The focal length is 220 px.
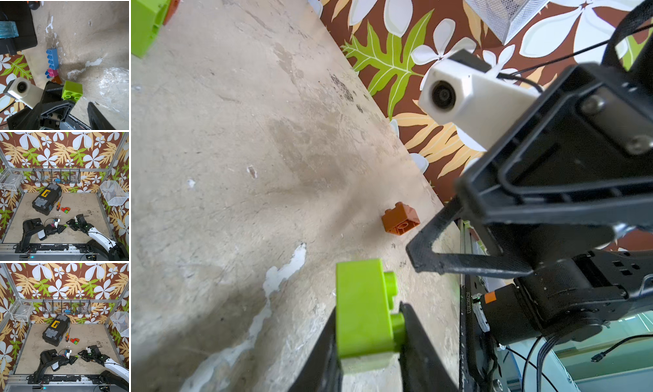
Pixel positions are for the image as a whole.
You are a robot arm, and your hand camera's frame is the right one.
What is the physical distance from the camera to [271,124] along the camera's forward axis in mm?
186

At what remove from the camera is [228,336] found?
0.094m

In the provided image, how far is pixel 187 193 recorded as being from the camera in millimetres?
106

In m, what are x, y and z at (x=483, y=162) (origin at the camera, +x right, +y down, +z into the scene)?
(0.033, -0.012, 0.083)

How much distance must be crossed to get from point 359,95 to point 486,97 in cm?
35.7

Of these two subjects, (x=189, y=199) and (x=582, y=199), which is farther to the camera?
(x=189, y=199)

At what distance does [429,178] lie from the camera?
0.620 meters

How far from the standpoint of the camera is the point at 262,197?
0.142m

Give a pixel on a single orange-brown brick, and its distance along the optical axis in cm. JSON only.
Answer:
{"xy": [399, 222], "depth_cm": 24.8}

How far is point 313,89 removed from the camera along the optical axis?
0.290 metres

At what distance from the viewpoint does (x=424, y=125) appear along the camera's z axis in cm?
58.9

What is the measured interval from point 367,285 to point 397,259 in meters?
0.166

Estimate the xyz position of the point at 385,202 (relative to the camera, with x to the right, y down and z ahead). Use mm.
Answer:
(-10, 7, 297)

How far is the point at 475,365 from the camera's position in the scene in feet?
0.820

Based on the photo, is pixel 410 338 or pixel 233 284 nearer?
pixel 410 338

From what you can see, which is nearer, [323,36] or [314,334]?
[314,334]

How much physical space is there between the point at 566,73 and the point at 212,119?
0.200 m

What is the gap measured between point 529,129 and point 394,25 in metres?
0.597
